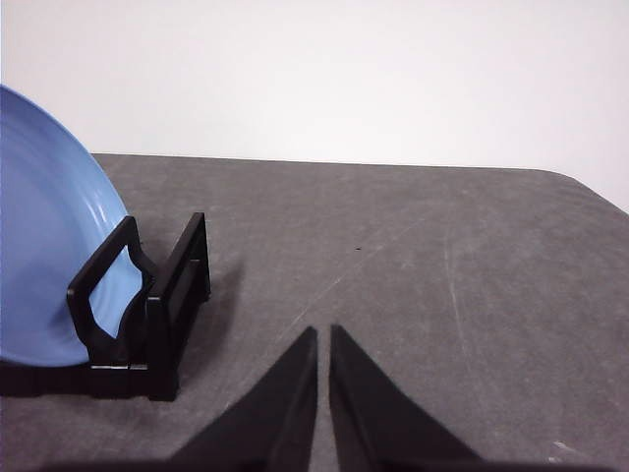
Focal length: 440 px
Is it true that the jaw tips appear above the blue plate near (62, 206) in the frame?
No
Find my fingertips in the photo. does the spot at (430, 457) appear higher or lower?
Lower
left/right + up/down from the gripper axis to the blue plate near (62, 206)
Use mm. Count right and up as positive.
[-204, -33]
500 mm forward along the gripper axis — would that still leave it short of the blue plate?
No
